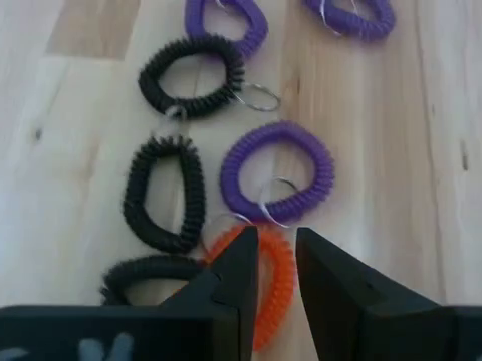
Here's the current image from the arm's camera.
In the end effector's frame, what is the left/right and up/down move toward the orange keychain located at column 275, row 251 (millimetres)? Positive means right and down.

(2, 22)

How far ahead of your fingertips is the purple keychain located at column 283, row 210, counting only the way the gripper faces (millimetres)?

38

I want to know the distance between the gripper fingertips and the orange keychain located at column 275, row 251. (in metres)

0.035

